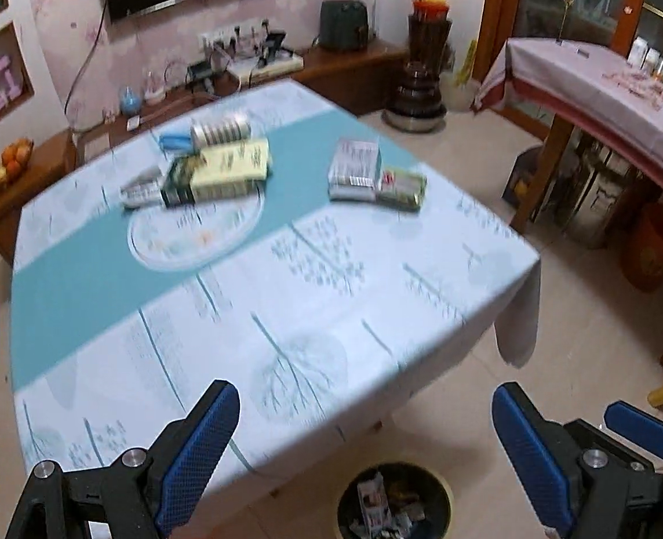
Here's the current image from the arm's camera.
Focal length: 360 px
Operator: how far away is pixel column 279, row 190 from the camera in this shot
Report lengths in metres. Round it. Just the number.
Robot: 0.50
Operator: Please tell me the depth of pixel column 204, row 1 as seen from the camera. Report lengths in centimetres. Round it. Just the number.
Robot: 136
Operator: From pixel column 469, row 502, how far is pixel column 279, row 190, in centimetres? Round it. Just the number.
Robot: 91
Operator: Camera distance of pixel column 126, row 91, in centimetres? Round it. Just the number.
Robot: 144
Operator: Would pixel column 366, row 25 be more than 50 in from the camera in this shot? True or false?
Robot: True.
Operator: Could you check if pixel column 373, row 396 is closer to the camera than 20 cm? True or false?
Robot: False.
